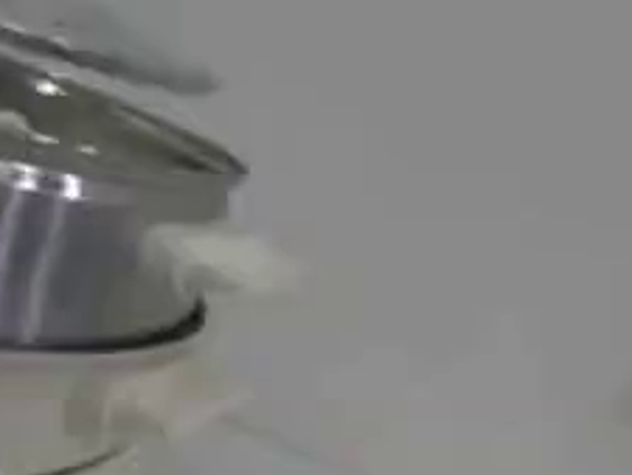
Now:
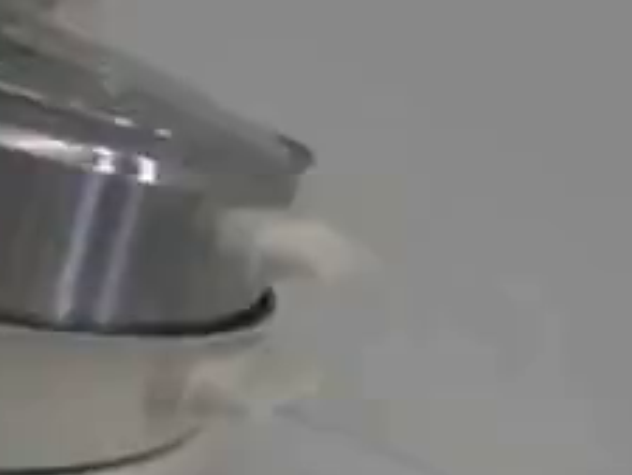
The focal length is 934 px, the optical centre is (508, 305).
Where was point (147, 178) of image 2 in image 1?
[71, 194]
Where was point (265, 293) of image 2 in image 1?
[196, 308]
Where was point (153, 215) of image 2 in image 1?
[77, 231]
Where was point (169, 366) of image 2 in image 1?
[94, 383]
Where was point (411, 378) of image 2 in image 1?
[356, 388]
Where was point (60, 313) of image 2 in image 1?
out of view
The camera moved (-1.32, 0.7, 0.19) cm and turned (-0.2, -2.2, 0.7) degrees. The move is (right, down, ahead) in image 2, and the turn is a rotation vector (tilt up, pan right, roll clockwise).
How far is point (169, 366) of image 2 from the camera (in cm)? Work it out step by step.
Match in image 1: (94, 383)
Lens distortion: small
Corrected for the turn = (94, 383) rotated by (0.2, 2.2, -0.7) degrees = (137, 383)
Shift in x = 137 − 169 = -32 px
Pixels from centre = 137 − 508 = -371 px
Depth = (focal length × move right − pixels from centre × move ahead) ÷ shift = (934 × (-1.32) − (-371) × 0.19) ÷ (-32) = (-1232.88 − (-70.49)) ÷ (-32) = -1162.39 ÷ (-32) = 36.3 cm
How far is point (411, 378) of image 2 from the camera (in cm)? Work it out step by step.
Match in image 1: (356, 388)
Lens distortion: small
Corrected for the turn = (356, 388) rotated by (0.2, 2.2, -0.7) degrees = (394, 386)
Shift in x = 394 − 411 = -17 px
Pixels from centre = 394 − 508 = -114 px
Depth = (focal length × move right − pixels from centre × move ahead) ÷ shift = (934 × (-1.32) − (-114) × 0.19) ÷ (-17) = (-1232.88 − (-21.66)) ÷ (-17) = -1211.22 ÷ (-17) = 71.2 cm
